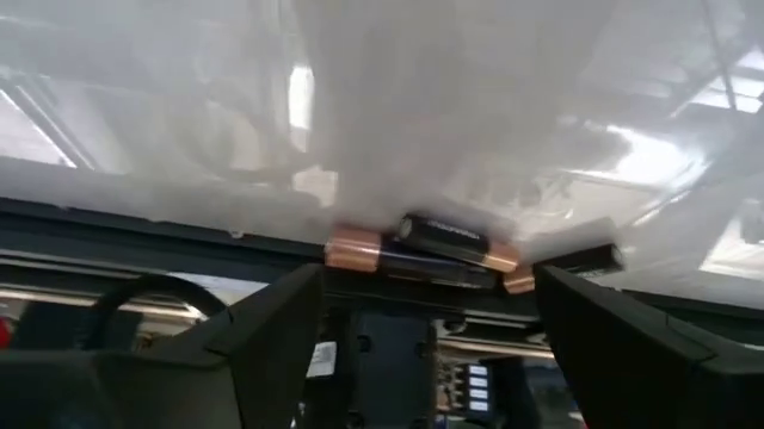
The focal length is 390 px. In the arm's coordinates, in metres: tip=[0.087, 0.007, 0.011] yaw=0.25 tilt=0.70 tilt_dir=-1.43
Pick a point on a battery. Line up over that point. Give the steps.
Battery: pixel (427, 234)
Where the gripper would land: (424, 207)
Error right in the image ≈ 0.003 m
Error up in the image ≈ -0.006 m
Image right, in the arm's axes = (cos(yaw), sin(yaw)) = (cos(0.25), sin(0.25)) = (0.969, 0.247)
Image up, in the arm's axes = (-sin(yaw), cos(yaw)) = (-0.247, 0.969)
Move = error right * image right + error up * image up = 0.003 * (0.969, 0.247) + (-0.006) * (-0.247, 0.969) = (0.004, -0.005) m
New position = tip + move = (0.087, 0.007) + (0.004, -0.005) = (0.091, 0.002) m
Length of the move = sqrt(0.004^2 + (-0.005)^2) = 0.006 m
Lined up before the move (within 0.02 m)? 0.006 < 0.02, so yes
